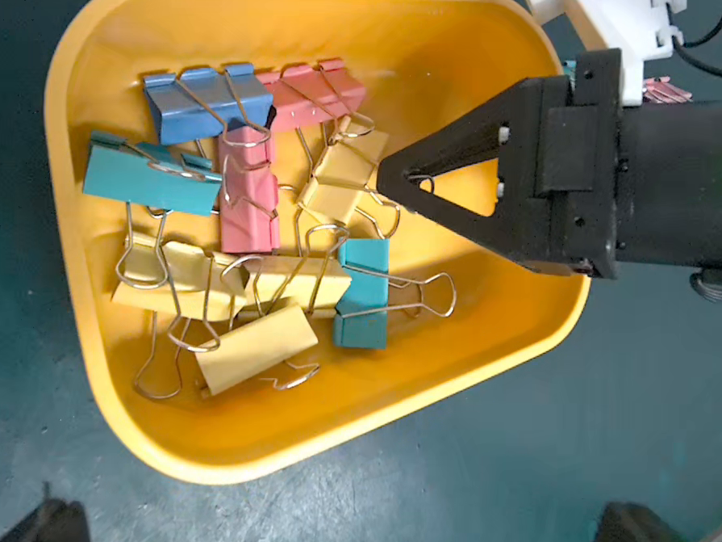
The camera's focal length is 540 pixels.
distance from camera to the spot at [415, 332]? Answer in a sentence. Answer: The range from the camera to the spot at [415, 332] is 28.5 centimetres.
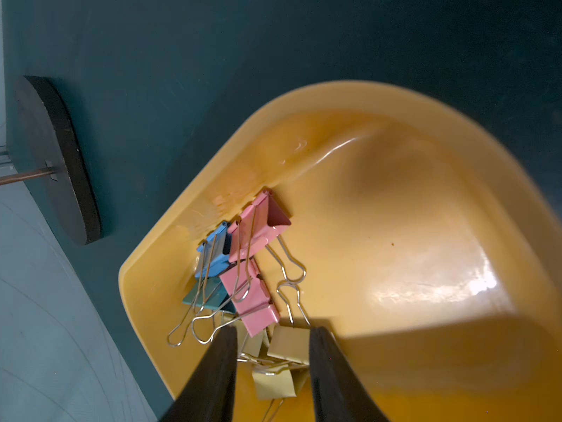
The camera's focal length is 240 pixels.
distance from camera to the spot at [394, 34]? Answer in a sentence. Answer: The range from the camera to the spot at [394, 34] is 10.5 centimetres.
